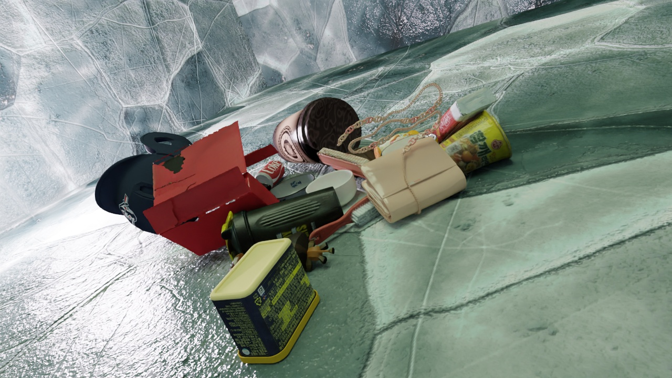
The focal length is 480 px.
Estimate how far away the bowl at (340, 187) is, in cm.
99.0
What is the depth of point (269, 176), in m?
1.254
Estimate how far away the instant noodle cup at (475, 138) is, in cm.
89.0
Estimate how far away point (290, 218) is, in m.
0.838
